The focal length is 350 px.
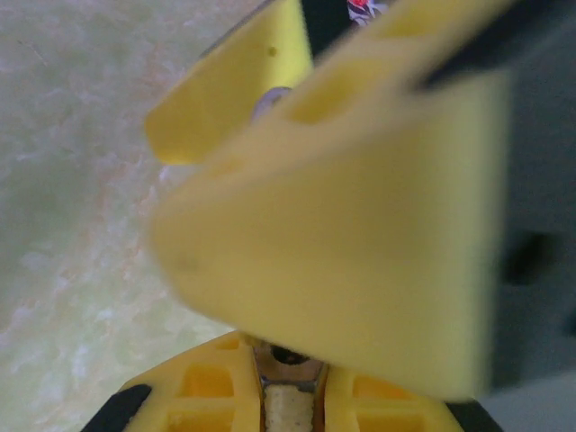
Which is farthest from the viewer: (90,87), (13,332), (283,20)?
(90,87)

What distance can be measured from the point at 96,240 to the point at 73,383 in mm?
105

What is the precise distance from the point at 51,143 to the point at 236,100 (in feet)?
0.881

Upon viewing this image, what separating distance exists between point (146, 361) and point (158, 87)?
0.863 feet

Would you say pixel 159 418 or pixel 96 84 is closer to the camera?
pixel 159 418

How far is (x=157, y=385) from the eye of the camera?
6.3 cm

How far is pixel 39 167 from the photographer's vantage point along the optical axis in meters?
0.287

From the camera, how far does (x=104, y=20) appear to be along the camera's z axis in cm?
36.8

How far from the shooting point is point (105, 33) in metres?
0.362

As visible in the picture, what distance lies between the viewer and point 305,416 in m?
0.062

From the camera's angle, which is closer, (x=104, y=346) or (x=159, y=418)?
(x=159, y=418)

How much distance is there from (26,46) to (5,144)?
0.105 m

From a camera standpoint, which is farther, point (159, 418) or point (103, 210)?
point (103, 210)

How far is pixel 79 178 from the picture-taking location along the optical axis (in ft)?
0.974

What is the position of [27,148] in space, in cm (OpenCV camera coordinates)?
(-21.5, -5.6, 28.9)

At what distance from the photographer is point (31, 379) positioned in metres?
0.235

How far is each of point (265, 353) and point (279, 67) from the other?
3.25 inches

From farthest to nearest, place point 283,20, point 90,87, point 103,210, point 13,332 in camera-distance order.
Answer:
1. point 90,87
2. point 103,210
3. point 13,332
4. point 283,20

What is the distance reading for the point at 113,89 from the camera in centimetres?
34.2

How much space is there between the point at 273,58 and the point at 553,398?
1.712 ft

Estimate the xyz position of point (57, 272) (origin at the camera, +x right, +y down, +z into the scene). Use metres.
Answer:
(-0.175, 0.043, 0.265)

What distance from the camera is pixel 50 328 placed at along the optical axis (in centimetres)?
25.0

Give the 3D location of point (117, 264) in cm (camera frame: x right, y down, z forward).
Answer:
(-13.8, 3.9, 28.5)
